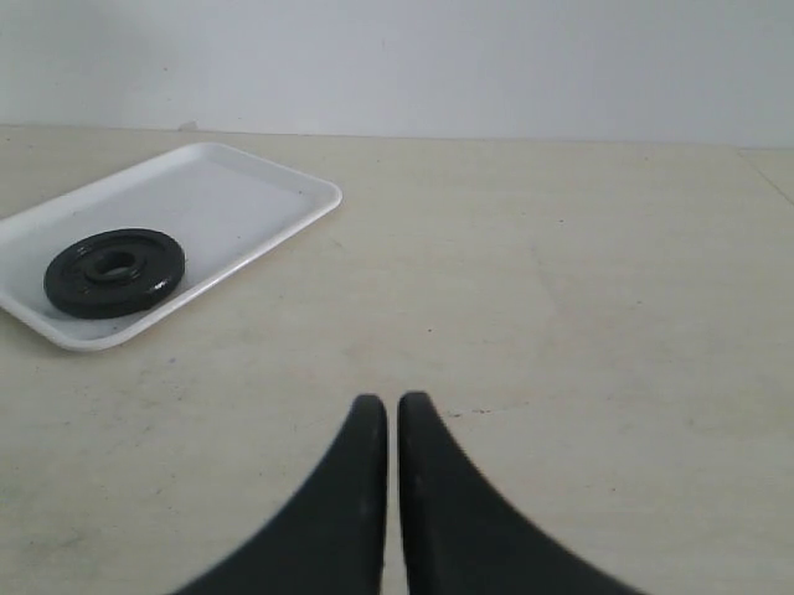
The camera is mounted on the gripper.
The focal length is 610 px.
Q: need to line the fingers up with the black plate at <113, 272>, which way, left or right?
A: left
Q: How far back from the lens is the black plate at <113, 272>?
A: 17.6 in
